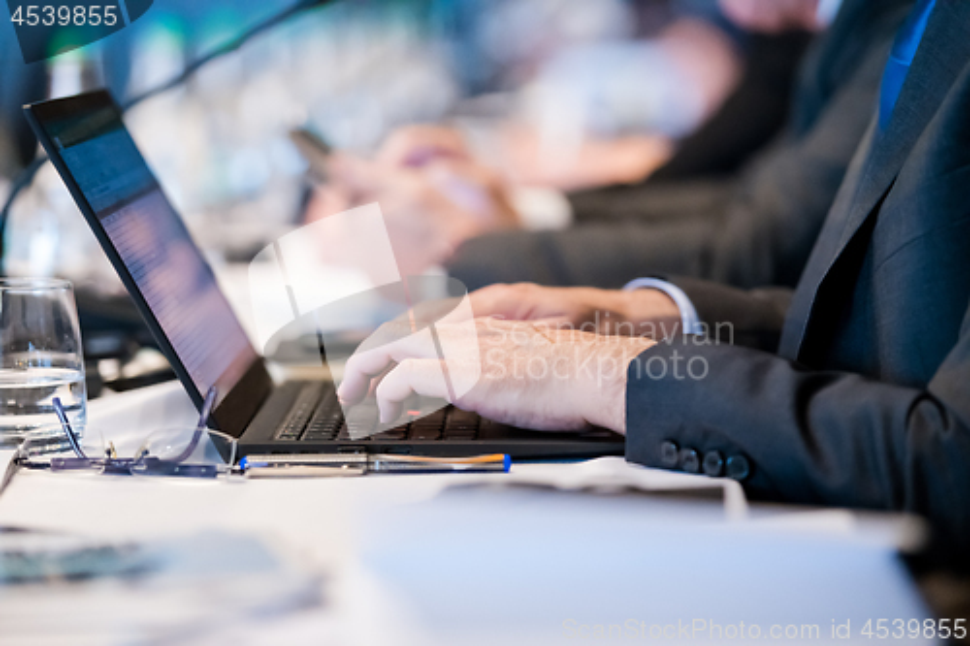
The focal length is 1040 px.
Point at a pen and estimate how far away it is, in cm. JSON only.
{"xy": [369, 464], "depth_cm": 49.1}
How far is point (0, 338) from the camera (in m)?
0.522
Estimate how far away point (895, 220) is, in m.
0.495
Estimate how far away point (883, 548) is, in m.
0.411
